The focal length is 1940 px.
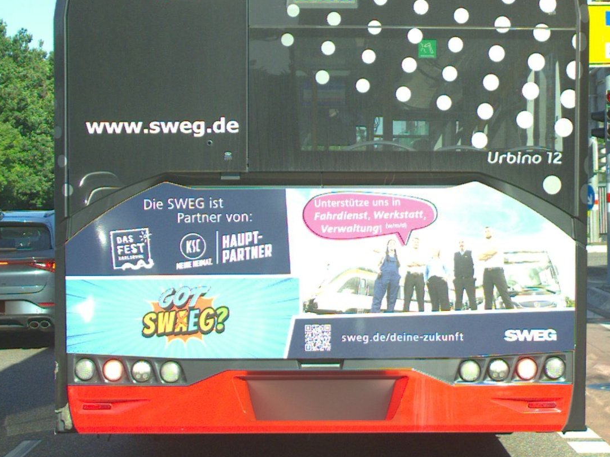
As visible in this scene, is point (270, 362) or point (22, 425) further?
point (22, 425)

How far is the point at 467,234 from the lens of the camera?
29.8ft

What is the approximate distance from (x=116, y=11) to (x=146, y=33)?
0.18 metres

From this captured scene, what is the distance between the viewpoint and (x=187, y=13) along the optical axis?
907 cm

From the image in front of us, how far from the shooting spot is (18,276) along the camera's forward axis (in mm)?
19476

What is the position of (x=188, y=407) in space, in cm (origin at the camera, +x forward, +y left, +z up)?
(912, 55, -83)

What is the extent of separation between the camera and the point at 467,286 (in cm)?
906

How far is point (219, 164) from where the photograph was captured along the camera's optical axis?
907 centimetres

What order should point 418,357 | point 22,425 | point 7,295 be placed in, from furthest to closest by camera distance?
point 7,295 > point 22,425 > point 418,357

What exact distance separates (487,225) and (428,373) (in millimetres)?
742

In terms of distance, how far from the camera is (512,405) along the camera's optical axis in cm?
906

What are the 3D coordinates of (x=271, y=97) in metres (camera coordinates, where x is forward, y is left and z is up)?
(9.01, 0.16, 0.60)

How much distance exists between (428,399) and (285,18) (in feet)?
6.23

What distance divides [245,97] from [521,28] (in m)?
1.33

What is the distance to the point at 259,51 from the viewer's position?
29.7 feet

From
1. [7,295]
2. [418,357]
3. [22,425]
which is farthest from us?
[7,295]

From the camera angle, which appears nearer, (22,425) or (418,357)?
(418,357)

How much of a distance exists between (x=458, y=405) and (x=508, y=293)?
0.58 meters

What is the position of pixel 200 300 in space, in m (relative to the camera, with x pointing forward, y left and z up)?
(9.10, 0.49, -0.34)

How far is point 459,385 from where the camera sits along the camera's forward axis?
903 cm

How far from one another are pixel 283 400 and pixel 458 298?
959 millimetres

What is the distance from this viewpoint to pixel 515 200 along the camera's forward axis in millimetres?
9091
